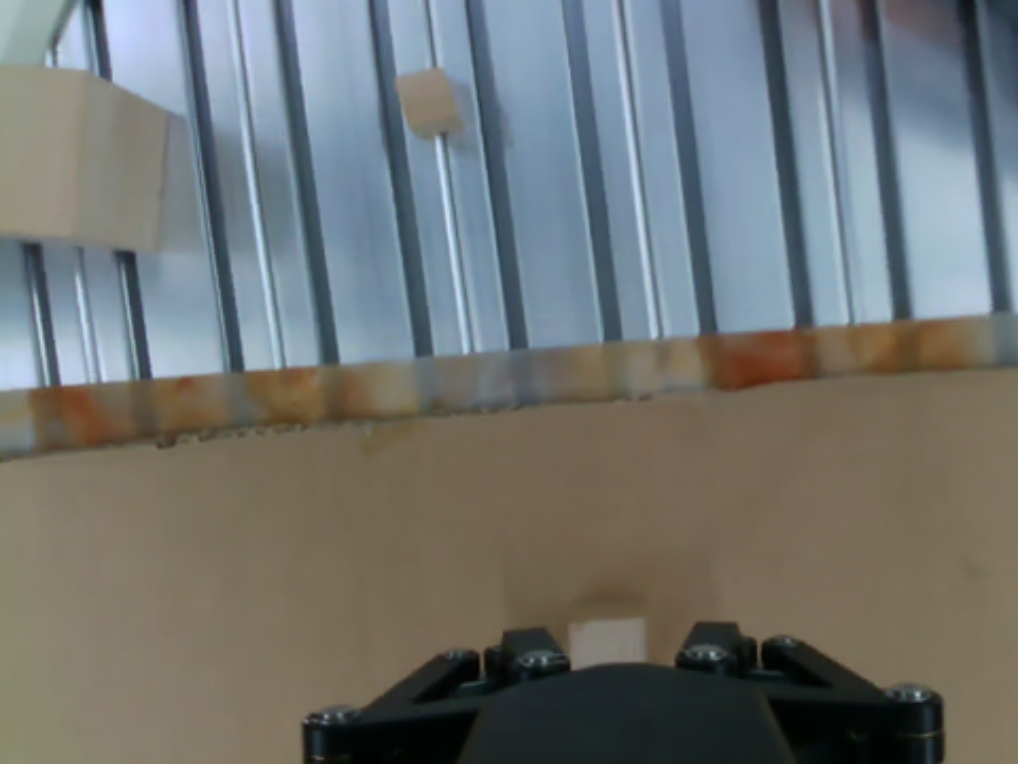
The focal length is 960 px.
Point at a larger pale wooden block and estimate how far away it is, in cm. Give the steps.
Location: (54, 139)
Endpoints: (43, 237), (58, 70)
Span in the image = √((58 − 43)² + (237 − 70)²) = 168 px
True span ≈ 5.9 cm
Distance from the camera = focal length × true span / span in the image = 960 × 5.9 / 168 = 33.7 cm
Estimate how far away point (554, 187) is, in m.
0.400
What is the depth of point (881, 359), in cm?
39.3
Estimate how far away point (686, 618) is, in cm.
38.6
